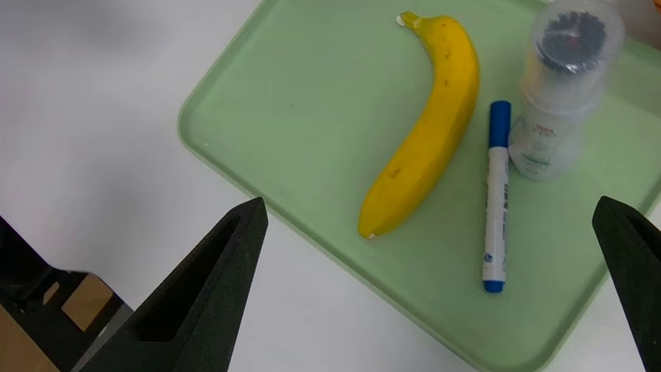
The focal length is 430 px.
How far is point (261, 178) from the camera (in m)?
0.375
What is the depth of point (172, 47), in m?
0.433
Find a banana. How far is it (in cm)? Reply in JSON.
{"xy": [413, 171], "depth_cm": 30.9}
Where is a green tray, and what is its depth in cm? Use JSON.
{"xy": [304, 105], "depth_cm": 38.2}
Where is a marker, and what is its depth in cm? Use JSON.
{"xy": [501, 106], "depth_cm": 32.5}
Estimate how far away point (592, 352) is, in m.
0.292
